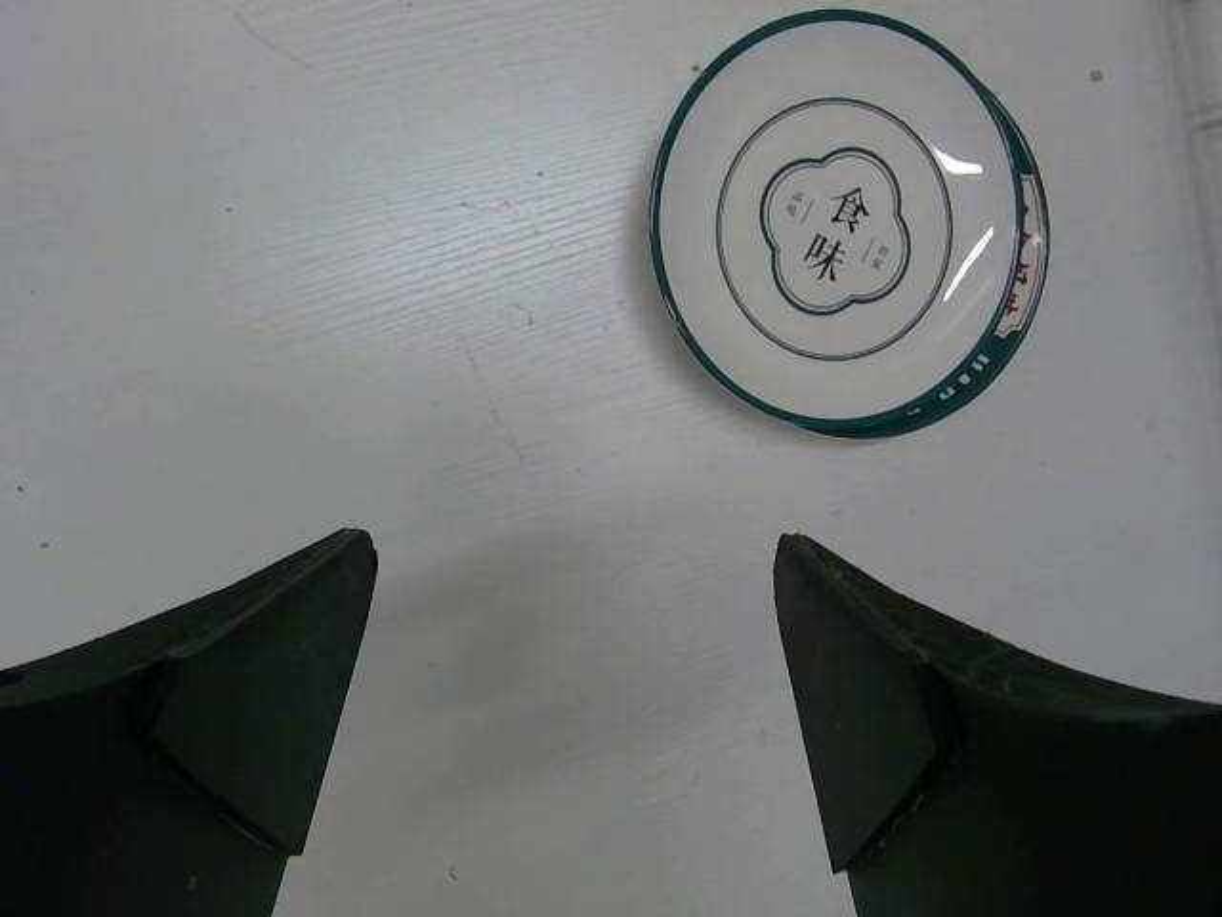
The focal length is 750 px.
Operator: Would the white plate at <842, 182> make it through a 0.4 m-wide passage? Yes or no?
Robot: yes
